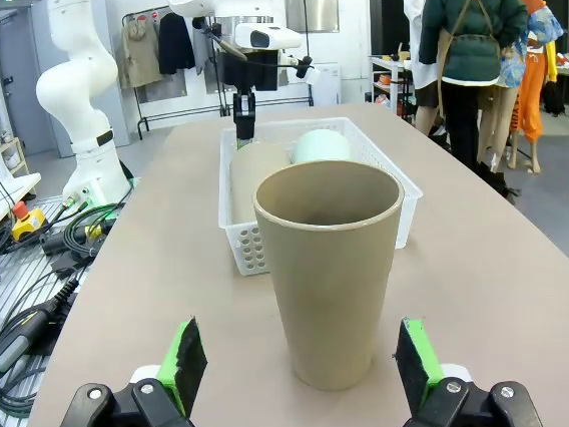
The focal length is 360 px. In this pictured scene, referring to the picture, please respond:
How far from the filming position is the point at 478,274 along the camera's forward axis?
13.80 inches

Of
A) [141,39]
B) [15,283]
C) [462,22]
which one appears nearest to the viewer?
[15,283]

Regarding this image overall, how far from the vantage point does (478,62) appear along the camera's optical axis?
1534mm

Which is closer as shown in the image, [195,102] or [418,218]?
[418,218]

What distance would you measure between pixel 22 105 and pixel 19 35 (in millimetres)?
933

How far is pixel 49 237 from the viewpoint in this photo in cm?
71.6

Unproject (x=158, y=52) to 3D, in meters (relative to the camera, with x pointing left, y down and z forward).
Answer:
(1.374, -1.744, 3.524)

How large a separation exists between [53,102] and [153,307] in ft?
1.93

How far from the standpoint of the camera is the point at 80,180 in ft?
2.67

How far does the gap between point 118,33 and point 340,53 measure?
99.11 inches

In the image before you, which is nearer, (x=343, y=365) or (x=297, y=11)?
(x=343, y=365)

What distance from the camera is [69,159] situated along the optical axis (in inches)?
147.54

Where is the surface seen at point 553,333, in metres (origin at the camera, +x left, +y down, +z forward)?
(-0.252, 0.111, 0.261)

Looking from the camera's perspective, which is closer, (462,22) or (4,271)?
(4,271)

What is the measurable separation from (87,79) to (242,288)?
661 mm

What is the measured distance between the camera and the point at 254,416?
244 millimetres

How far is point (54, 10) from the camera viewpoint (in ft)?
2.01

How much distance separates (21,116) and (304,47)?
12.186ft

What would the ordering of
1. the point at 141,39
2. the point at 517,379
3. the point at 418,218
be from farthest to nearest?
the point at 141,39
the point at 418,218
the point at 517,379

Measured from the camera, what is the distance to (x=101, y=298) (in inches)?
14.75

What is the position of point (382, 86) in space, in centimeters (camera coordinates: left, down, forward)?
(-86.4, -113.9, 303.9)

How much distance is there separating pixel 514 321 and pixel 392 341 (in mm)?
125

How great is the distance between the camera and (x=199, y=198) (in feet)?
1.85
